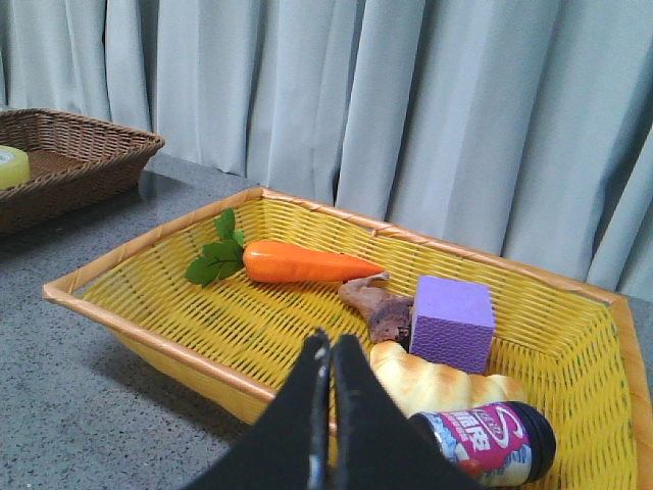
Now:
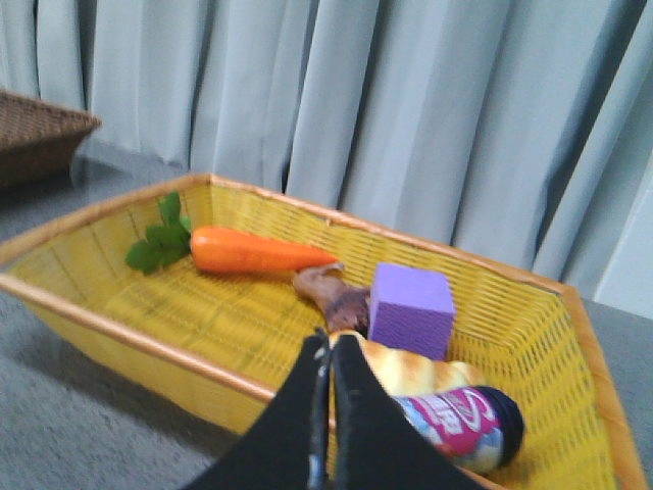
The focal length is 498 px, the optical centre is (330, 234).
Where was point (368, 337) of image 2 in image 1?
[409, 349]
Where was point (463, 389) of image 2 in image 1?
[496, 405]
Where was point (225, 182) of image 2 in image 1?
[277, 196]
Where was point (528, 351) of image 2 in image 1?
[573, 361]
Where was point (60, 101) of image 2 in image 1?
[128, 122]
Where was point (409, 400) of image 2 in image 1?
[439, 416]
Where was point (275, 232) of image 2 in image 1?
[323, 242]
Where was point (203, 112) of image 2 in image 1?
[258, 124]
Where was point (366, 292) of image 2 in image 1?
[409, 303]
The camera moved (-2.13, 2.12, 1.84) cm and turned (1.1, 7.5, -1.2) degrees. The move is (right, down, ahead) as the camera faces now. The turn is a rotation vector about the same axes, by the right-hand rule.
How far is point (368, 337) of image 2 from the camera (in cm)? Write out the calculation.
Match in image 1: (409, 349)
Lens distortion: small
Corrected for the turn = (409, 349) rotated by (-1.1, -7.5, 1.2) degrees = (341, 359)
Shift in x = 341 - 368 = -27 px
Pixels from centre = 341 - 330 = 11 px
Depth = (focal length · move right - pixels from centre · move ahead) / shift = (498 · (-2.13) - 11 · 1.84) / (-27) = (-1060.74 - 20.24) / (-27) = -1080.98 / (-27) = 40.0 cm
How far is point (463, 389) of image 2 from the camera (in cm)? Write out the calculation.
Match in image 1: (496, 405)
Lens distortion: small
Corrected for the turn = (496, 405) rotated by (-1.1, -7.5, 1.2) degrees = (424, 413)
Shift in x = 424 - 463 = -39 px
Pixels from centre = 424 - 330 = 94 px
Depth = (focal length · move right - pixels from centre · move ahead) / shift = (498 · (-2.13) - 94 · 1.84) / (-39) = (-1060.74 - 172.96) / (-39) = -1233.7 / (-39) = 31.6 cm
